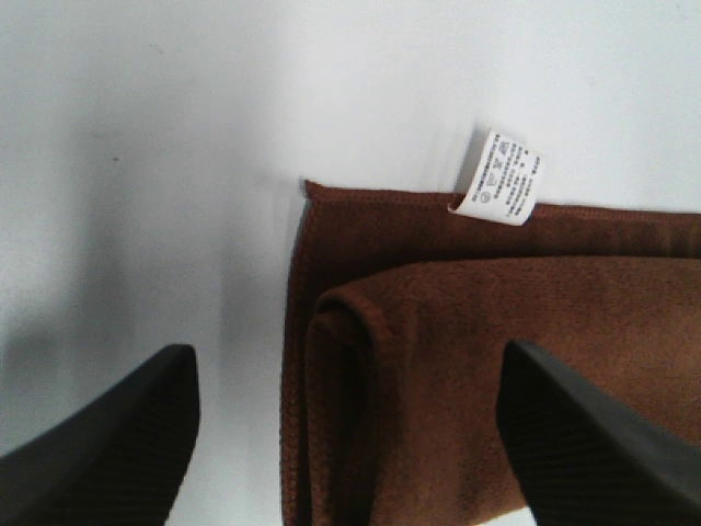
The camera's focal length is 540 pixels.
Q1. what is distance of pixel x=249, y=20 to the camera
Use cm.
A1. 15.5 cm

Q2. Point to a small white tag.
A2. x=500, y=176

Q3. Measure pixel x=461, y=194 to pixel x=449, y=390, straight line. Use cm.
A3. 7.0 cm

